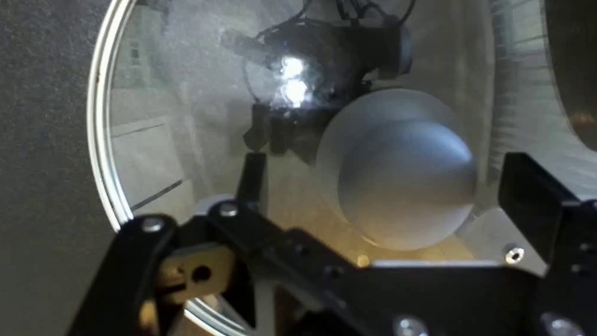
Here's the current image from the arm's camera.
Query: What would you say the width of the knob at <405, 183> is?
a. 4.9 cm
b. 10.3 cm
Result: a
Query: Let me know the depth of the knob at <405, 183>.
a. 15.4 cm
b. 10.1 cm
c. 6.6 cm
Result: a
